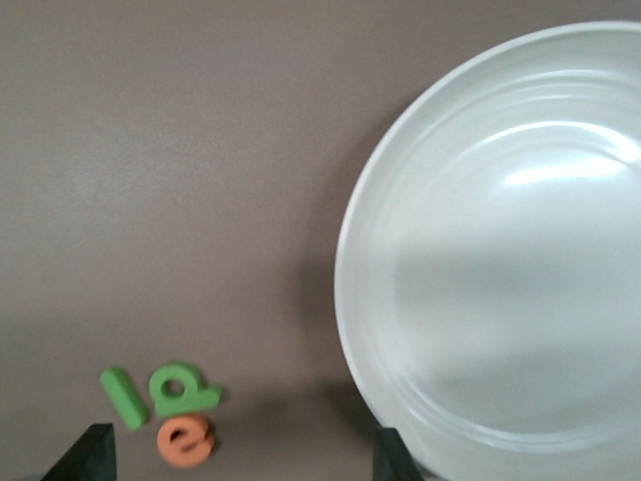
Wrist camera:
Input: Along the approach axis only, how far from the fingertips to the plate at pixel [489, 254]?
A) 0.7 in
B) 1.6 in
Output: B)
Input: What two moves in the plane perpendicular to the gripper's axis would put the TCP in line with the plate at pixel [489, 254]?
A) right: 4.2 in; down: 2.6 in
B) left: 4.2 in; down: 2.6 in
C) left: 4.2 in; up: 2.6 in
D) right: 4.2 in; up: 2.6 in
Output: D)
